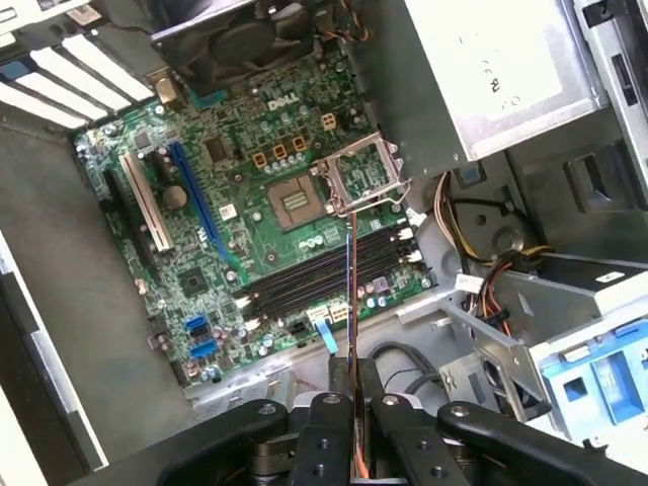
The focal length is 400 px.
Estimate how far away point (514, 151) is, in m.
0.35
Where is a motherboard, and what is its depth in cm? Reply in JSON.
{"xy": [224, 207], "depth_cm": 34.6}
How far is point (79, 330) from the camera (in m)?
0.26
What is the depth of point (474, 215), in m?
0.36
